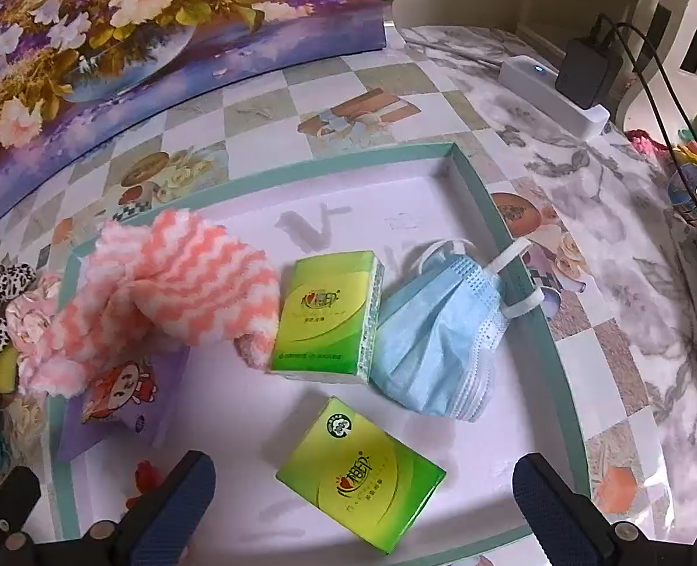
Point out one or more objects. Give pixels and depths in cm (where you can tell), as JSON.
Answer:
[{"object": "flower painting", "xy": [121, 43]}, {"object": "glossy green tissue pack", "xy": [359, 475], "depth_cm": 13.8}, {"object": "purple packet", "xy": [127, 399], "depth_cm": 15.0}, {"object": "fluffy pink-striped cloth", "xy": [168, 294], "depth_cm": 16.9}, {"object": "pleated blue mask", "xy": [442, 341], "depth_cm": 16.7}, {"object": "teal-rimmed tray", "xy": [477, 183], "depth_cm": 21.0}]

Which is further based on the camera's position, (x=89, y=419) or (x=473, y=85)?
(x=473, y=85)

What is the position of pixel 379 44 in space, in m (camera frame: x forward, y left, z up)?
(0.352, -0.032, 0.283)

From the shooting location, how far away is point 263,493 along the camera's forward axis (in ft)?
0.518

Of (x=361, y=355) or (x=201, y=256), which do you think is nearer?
(x=361, y=355)

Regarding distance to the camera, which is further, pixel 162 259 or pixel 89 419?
pixel 162 259

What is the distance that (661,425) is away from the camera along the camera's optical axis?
152 millimetres

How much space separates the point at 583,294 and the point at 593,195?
0.102 meters

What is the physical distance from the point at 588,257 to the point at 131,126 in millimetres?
471

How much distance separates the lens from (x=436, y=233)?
0.224 m

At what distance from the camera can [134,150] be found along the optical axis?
12.25 inches

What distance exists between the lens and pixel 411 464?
5.48 inches

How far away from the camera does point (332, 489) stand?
13.6 centimetres

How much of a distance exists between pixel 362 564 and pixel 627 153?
418mm

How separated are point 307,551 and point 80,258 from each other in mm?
260

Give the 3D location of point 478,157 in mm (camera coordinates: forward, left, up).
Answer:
(259, -100, 103)

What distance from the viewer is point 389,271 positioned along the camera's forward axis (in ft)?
0.696

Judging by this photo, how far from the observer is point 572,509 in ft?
0.200
